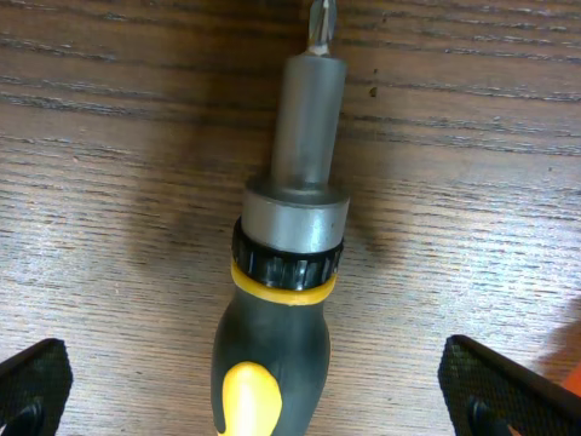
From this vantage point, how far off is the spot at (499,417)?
The camera is 78 mm from the spot at (499,417).

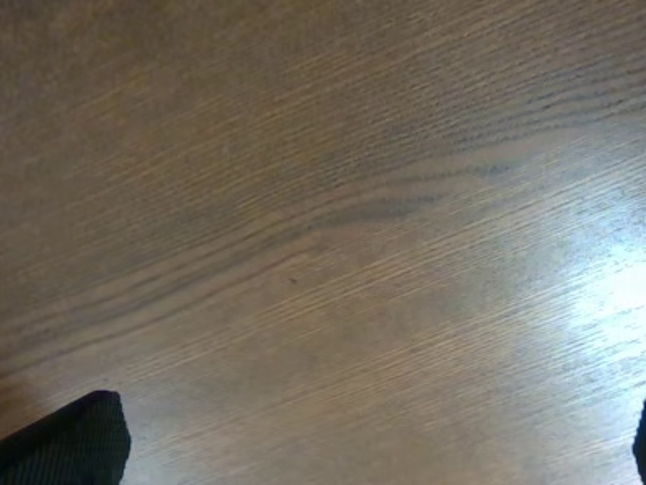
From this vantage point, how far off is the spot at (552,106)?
The camera is 232 mm from the spot at (552,106).

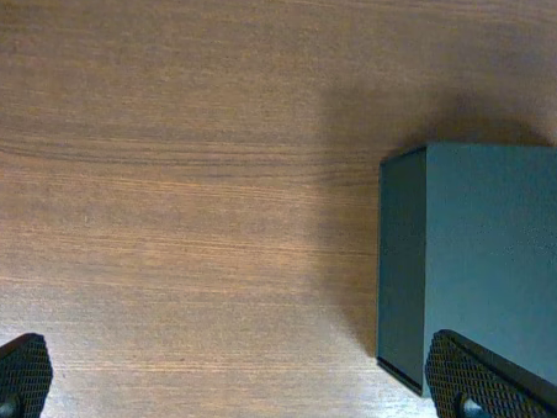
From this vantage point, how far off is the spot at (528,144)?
The camera is 408 mm from the spot at (528,144).

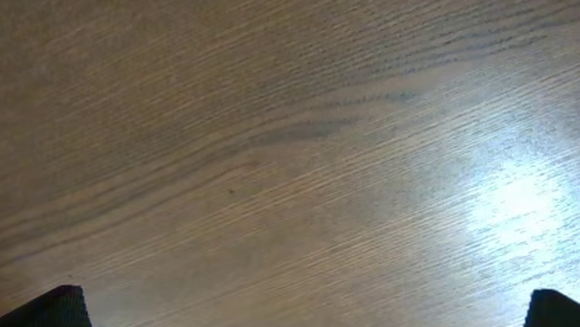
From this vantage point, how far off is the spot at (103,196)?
The camera is 265 mm from the spot at (103,196).

